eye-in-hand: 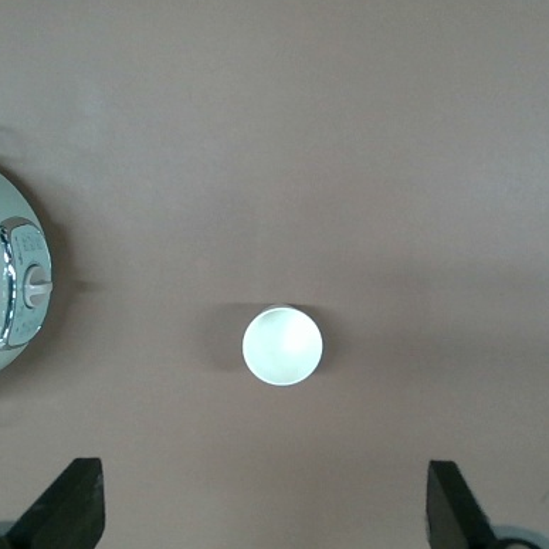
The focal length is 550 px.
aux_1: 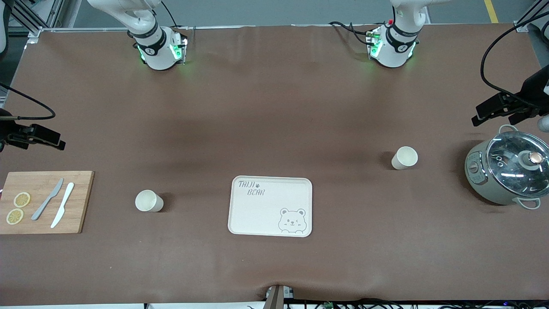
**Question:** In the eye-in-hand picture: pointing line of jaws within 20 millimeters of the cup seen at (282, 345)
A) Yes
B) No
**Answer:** B)

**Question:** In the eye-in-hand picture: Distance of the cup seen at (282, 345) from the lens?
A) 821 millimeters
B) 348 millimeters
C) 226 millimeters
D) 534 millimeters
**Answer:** D)

